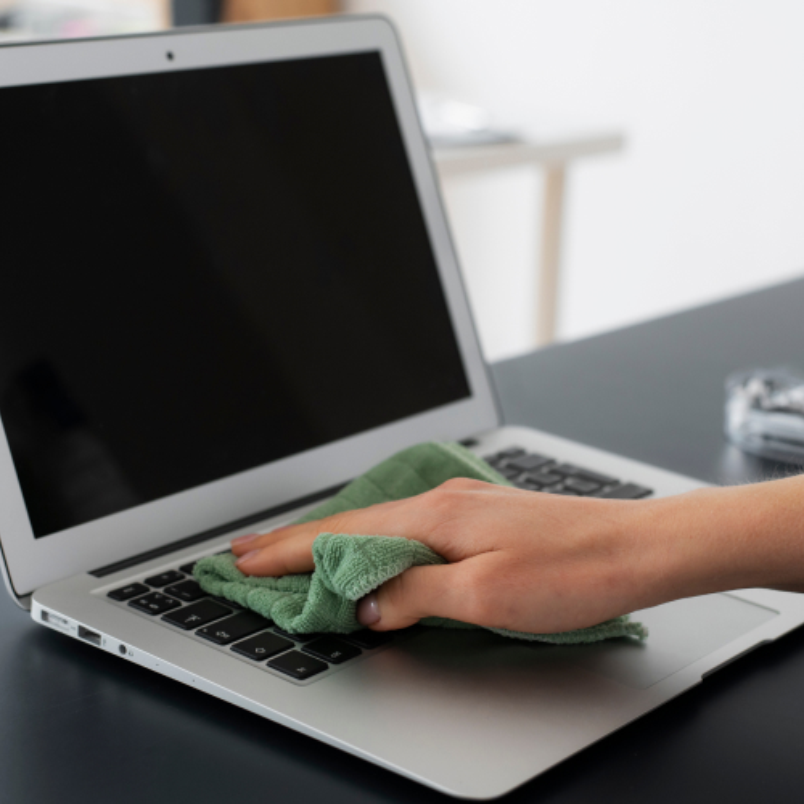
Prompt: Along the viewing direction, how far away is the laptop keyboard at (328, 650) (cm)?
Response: 66.7 centimetres.

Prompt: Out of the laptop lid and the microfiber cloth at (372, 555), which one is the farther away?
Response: The laptop lid.

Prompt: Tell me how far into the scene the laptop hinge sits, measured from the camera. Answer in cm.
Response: 78.4 centimetres.

